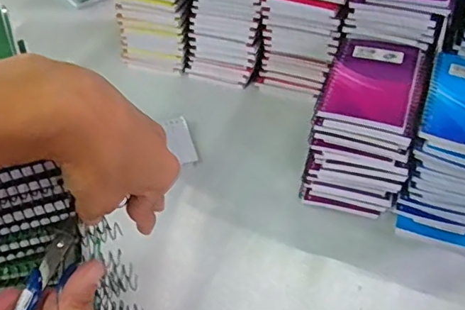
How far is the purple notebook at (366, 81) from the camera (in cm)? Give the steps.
Endpoints: (328, 75), (422, 96)
Actual span ≈ 9.6 cm
Apparent span = √((422 − 328)² + (96 − 75)²) = 96 px
Focal length ≈ 510 px
Distance = focal length × actual span / apparent span = 510 × 9.6 / 96 = 51.0 cm
